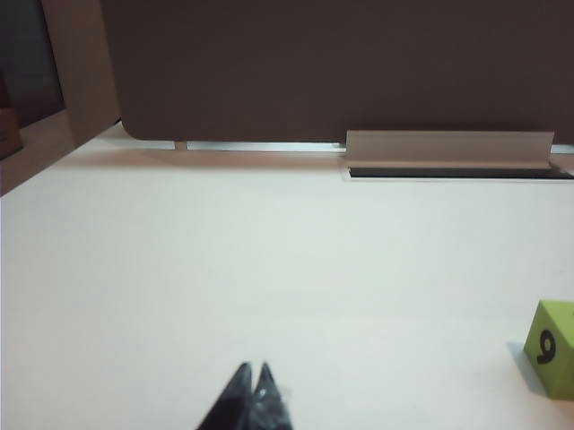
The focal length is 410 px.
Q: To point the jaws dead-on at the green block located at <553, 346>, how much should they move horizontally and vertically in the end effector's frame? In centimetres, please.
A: Right 18.8 cm; down 13.8 cm
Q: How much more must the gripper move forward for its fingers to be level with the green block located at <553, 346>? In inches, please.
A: 5.6 in
